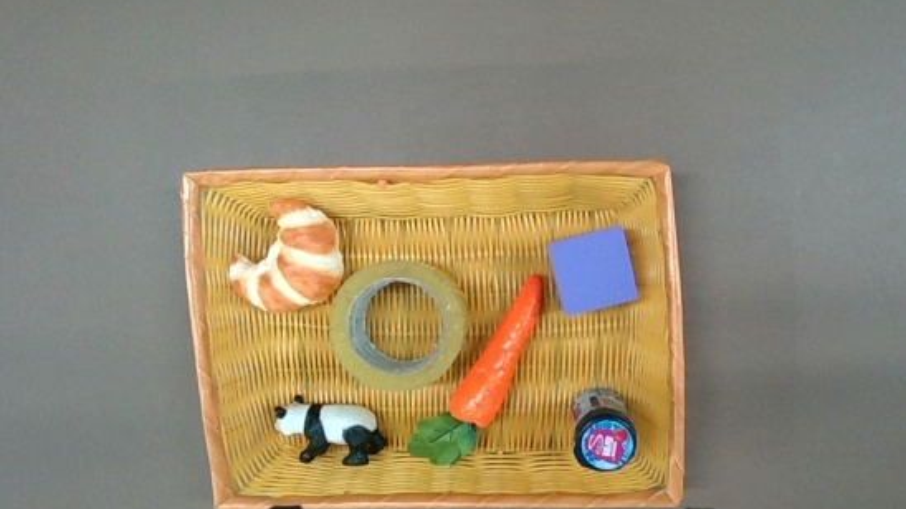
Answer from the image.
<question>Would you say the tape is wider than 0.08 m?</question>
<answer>Yes.</answer>
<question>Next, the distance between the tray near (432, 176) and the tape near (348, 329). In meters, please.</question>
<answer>Best guess: 0.147 m.</answer>
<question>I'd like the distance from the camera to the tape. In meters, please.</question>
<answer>Maybe 0.539 m.</answer>
